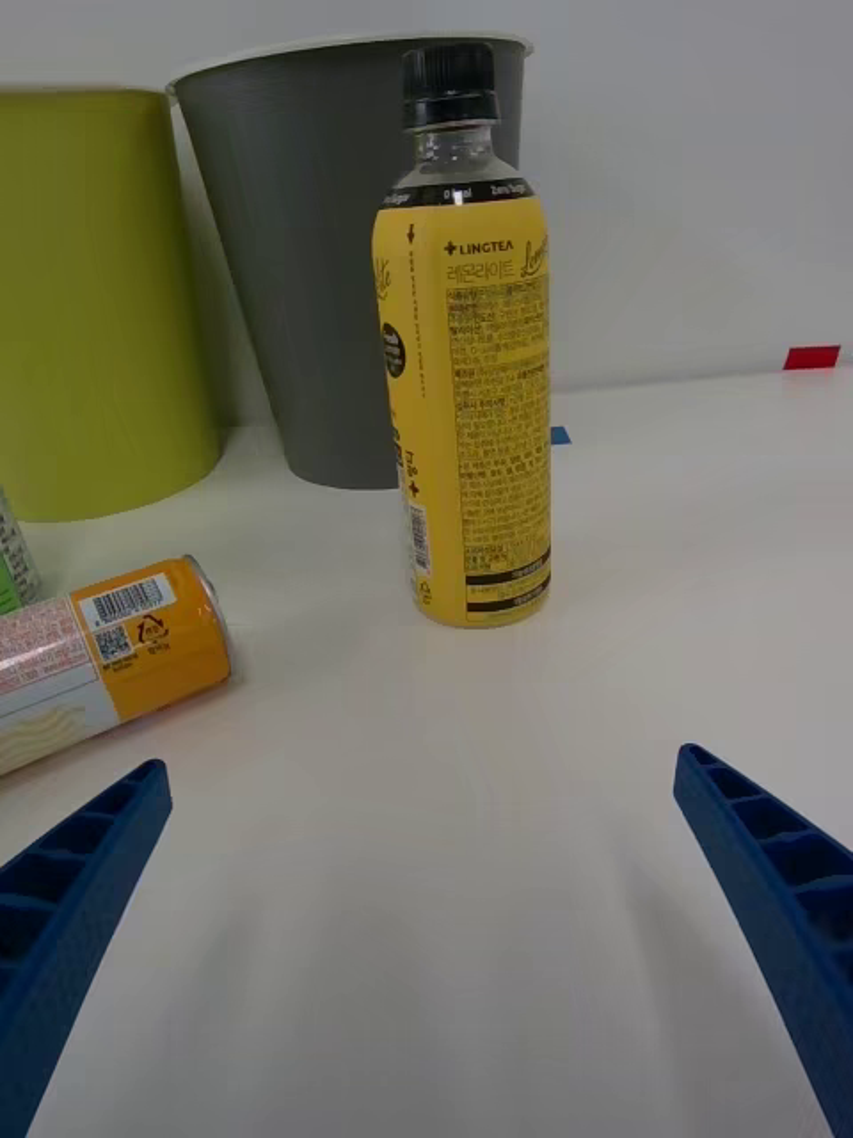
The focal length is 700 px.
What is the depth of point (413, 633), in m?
0.30
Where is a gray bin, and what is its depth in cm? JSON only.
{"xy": [320, 248], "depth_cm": 36.0}
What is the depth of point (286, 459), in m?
0.48
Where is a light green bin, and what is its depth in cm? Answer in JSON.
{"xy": [98, 301], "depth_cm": 38.8}
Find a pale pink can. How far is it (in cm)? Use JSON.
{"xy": [109, 657], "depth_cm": 23.8}
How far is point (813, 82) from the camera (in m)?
0.48
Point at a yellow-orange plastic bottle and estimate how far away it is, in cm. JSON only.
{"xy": [468, 338], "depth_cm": 23.4}
